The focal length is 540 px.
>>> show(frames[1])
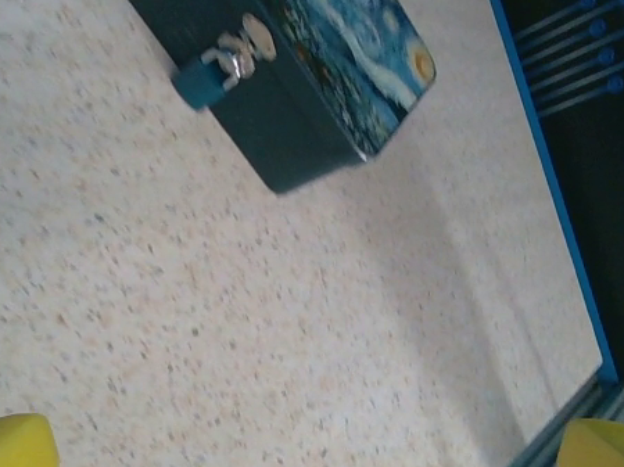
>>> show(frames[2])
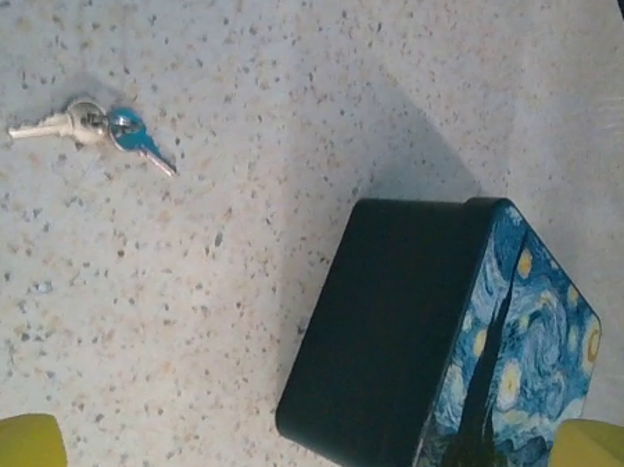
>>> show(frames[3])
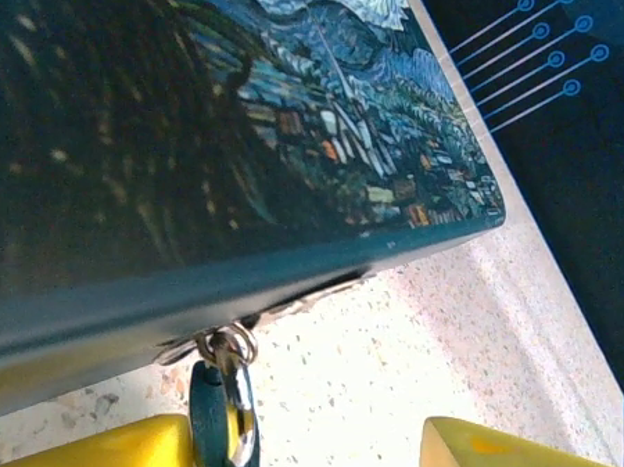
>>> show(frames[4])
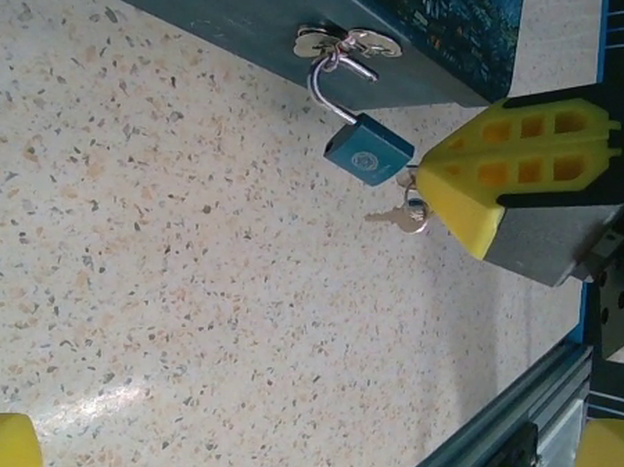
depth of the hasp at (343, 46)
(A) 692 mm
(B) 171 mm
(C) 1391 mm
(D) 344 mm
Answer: B
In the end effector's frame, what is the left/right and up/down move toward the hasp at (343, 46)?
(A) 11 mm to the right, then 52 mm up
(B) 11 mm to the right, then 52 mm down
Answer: A
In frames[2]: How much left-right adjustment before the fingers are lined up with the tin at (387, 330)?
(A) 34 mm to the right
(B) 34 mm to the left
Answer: A
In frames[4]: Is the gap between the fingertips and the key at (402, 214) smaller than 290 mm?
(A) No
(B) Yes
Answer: B
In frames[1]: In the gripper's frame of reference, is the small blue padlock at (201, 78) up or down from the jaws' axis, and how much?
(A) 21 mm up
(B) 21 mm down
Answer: A
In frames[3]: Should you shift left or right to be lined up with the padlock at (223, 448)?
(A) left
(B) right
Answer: A
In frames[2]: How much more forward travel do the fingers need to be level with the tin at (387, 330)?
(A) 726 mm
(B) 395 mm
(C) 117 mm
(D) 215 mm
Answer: C
